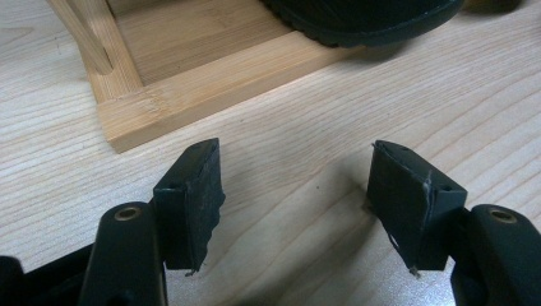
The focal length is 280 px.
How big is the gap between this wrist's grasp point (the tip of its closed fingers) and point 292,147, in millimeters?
11

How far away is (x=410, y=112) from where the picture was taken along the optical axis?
0.13 meters

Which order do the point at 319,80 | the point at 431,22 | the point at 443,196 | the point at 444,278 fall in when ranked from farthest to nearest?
the point at 319,80, the point at 431,22, the point at 444,278, the point at 443,196

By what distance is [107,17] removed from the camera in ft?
0.47

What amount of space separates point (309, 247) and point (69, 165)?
0.331 ft

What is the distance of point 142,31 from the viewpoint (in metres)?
0.14

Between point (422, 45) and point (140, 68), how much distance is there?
14.6 centimetres

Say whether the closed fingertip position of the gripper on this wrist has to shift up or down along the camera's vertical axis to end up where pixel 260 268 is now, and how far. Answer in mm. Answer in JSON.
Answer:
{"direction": "down", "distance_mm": 32}

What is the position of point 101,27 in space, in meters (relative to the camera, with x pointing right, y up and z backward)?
(-0.085, 0.063, -0.138)

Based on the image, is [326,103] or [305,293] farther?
[326,103]

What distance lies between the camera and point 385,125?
12.3 centimetres

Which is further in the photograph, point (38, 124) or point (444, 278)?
point (38, 124)

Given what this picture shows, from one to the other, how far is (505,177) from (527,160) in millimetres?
15

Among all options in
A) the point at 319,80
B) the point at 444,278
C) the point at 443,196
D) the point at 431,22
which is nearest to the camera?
the point at 443,196

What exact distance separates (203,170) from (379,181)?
0.05 m

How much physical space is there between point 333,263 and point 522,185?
0.08m

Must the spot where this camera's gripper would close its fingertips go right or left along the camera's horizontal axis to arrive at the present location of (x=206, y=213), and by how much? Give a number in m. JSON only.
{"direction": "left", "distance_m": 0.028}

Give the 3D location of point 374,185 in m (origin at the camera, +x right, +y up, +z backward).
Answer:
(0.034, -0.011, -0.090)

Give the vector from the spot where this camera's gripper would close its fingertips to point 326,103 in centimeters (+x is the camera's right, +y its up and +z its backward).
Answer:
(1.6, 3.0, -1.5)

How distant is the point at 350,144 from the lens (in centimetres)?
11.8

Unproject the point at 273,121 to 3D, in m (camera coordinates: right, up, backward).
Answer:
(0.001, 0.014, -0.123)

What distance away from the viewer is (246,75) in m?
0.12

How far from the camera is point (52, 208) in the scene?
103 mm

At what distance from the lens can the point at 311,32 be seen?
0.425ft

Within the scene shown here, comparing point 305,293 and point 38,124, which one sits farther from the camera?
point 38,124

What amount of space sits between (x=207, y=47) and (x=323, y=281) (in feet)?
0.38

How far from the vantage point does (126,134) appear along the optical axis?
0.11 meters
